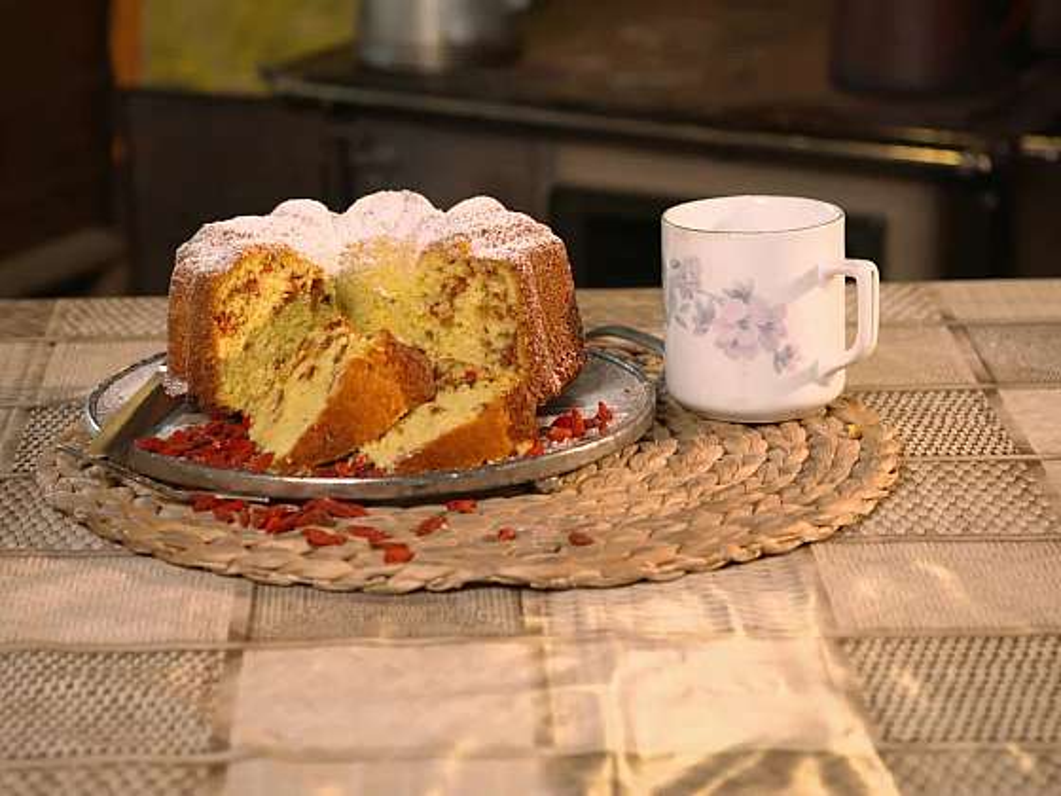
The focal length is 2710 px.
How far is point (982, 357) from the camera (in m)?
1.35
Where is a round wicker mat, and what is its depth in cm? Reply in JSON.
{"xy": [561, 520], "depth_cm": 112.6}
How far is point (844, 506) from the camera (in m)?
1.13
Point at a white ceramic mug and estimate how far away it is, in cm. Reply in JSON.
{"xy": [760, 306], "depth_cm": 120.9}
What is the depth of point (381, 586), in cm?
106.9
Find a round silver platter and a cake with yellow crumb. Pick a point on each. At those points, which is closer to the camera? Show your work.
Round silver platter: pixel (421, 486), depth ≈ 113.3 cm
Cake with yellow crumb: pixel (376, 328), depth ≈ 125.7 cm
Depths: 113.3 < 125.7
Closer to the camera: round silver platter
